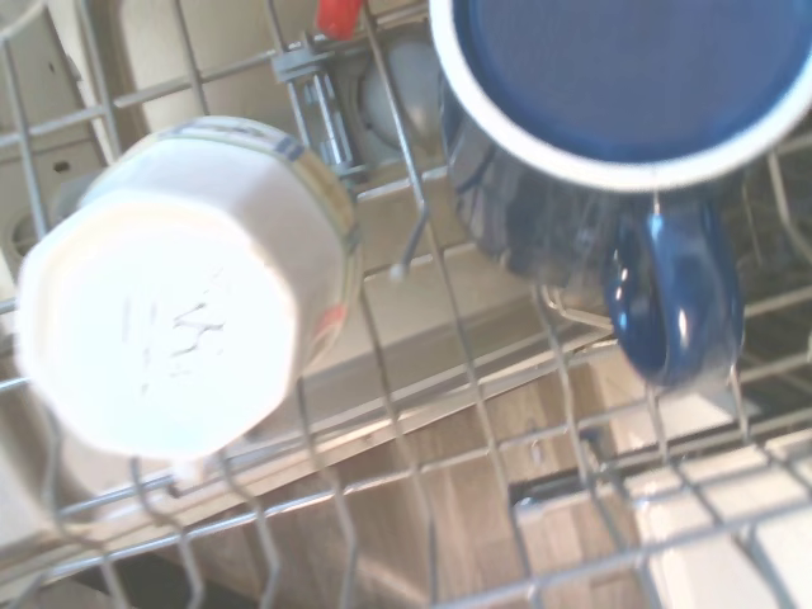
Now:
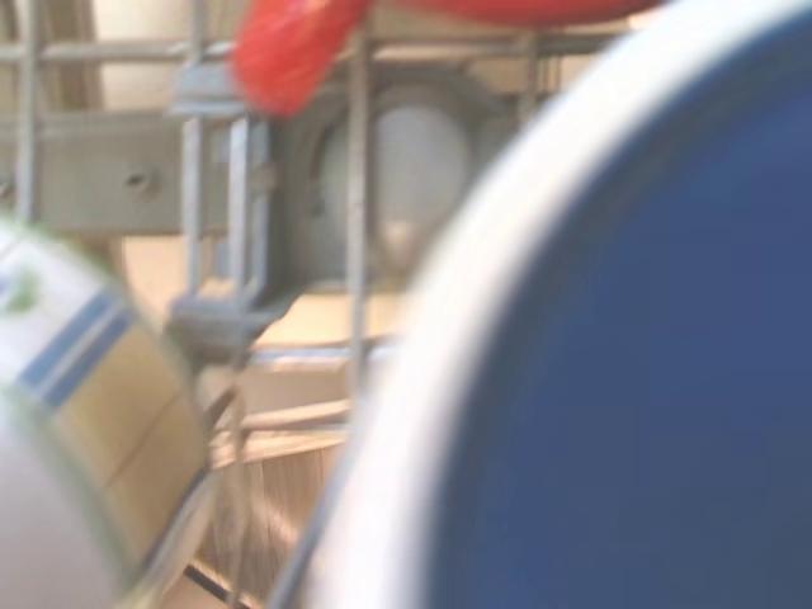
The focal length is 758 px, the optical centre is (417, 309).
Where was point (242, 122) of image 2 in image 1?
[316, 76]
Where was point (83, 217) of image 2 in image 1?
hidden
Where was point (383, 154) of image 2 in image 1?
[396, 72]
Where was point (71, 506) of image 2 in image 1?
[310, 203]
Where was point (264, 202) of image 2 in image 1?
[339, 117]
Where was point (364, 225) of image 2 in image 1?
[397, 112]
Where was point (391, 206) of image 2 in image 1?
[408, 99]
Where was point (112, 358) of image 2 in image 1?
[302, 158]
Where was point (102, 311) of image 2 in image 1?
[290, 143]
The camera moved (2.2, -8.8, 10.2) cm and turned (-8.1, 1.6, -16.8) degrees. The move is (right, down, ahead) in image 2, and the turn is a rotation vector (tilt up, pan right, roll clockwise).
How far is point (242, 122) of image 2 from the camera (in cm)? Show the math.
Match in image 1: (316, 76)
Lens distortion: small
With the camera's turn undone = (316, 76) rotated by (8.1, -1.6, 16.8) degrees = (381, -71)
Disparity in y = -71 - 122 = -193 px
Pixels from centre = -71 - 309 = -380 px
Depth = (focal length * move down - pixels from centre * move ahead) / disparity = (758 * (-8.8) - (-380) * 10.2) / (-193) = (-6670.4 - (-3876)) / (-193) = -2794.4 / (-193) = 14.5 cm
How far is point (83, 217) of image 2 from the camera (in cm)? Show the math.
Match in image 1: hidden, so can't triangulate
Depth ~ 18.9 cm
